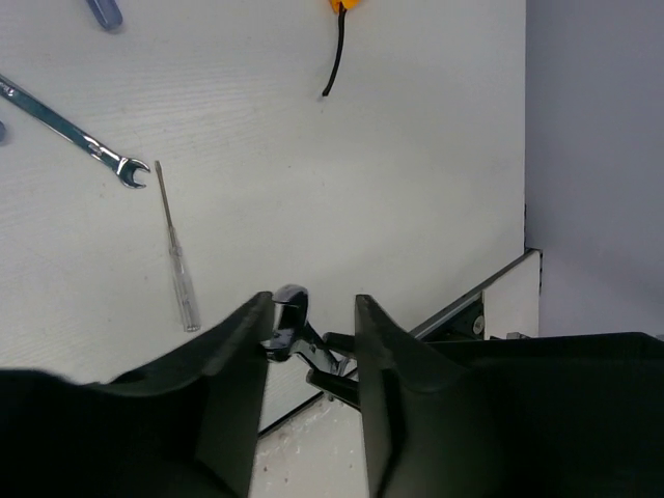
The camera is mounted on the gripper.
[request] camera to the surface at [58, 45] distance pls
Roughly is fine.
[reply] 25 cm.
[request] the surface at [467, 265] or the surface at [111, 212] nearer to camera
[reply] The surface at [111, 212], it seems.
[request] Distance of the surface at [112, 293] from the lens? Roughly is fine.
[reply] Estimated at 29 cm.
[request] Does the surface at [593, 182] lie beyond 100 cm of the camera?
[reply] Nope
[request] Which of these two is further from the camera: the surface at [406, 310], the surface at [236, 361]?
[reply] The surface at [406, 310] is farther.
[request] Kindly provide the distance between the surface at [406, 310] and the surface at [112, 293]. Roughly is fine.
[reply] Around 34 cm, point to point.
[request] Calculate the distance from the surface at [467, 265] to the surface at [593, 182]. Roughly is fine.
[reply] Looks like 25 cm.
